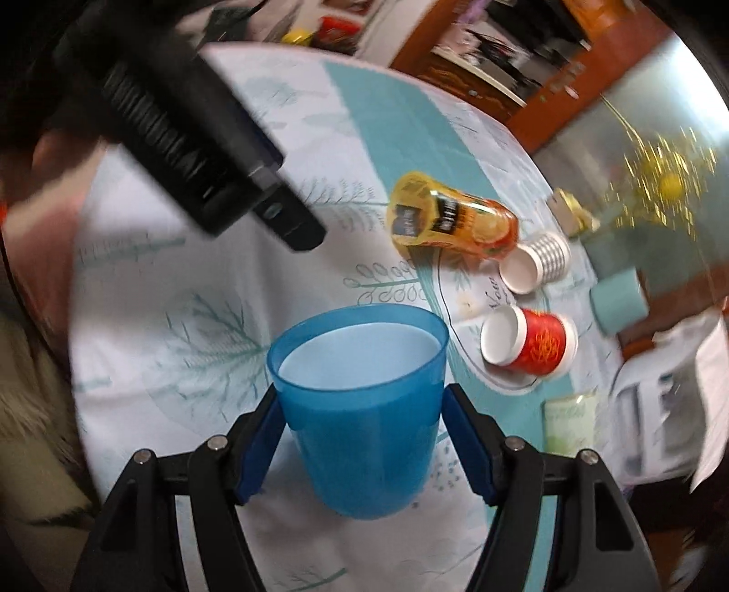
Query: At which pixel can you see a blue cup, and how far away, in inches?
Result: (360, 405), 3.4 inches
